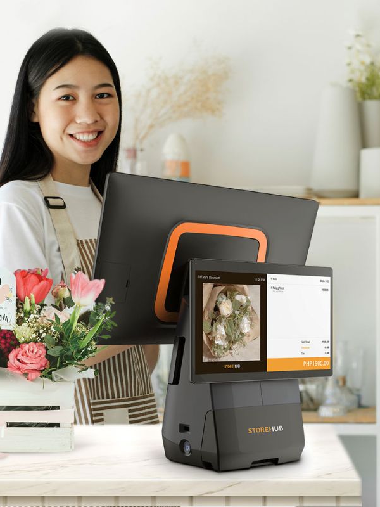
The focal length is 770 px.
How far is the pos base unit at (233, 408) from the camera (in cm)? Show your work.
Edge pixels: (191, 297), (191, 465)
Real size ≈ 24.6 cm
Apparent size = 465 - 297 = 168 px
Distance = focal length · real size / apparent size = 770 · 24.6 / 168 = 112.8 cm
